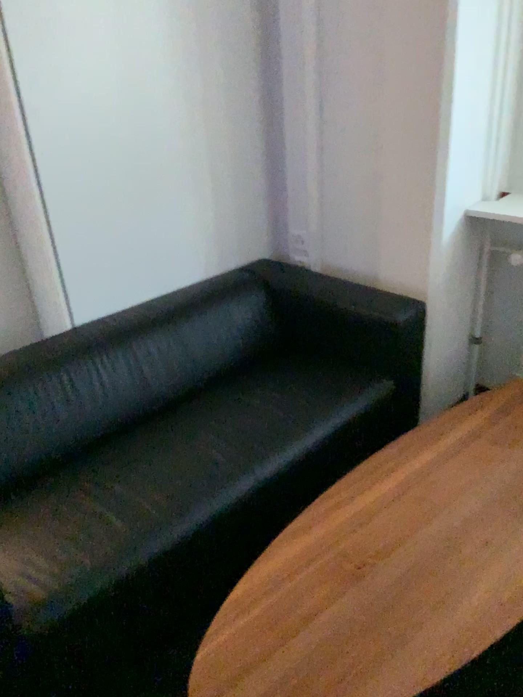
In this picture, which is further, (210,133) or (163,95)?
(210,133)

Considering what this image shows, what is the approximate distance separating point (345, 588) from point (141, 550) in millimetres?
505

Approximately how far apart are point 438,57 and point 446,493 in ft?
4.45

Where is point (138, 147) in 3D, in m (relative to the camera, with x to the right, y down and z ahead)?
(-0.43, -0.69, 2.07)

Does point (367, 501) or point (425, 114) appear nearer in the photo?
point (367, 501)

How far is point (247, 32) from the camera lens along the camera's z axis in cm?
226

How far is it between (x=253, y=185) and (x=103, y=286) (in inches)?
31.8

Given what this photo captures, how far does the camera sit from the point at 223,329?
2.24 metres

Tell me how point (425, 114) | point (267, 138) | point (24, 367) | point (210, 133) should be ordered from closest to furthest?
point (24, 367) < point (425, 114) < point (210, 133) < point (267, 138)

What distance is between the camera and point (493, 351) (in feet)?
8.55

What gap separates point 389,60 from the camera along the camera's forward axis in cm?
202

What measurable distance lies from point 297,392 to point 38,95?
1257mm

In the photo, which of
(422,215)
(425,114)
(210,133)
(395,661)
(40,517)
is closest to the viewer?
(395,661)

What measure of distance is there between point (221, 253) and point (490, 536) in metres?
1.55

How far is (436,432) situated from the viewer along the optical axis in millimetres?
1815

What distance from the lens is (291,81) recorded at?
7.79 feet

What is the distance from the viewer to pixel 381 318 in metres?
2.05

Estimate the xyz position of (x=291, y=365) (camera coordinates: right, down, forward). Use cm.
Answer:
(12, 9, 226)

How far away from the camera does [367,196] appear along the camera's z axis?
7.59 ft

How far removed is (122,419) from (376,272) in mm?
1180

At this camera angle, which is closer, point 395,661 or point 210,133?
point 395,661

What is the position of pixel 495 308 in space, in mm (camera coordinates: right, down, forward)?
(1009, -142, 2502)

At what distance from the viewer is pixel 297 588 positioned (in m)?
1.33
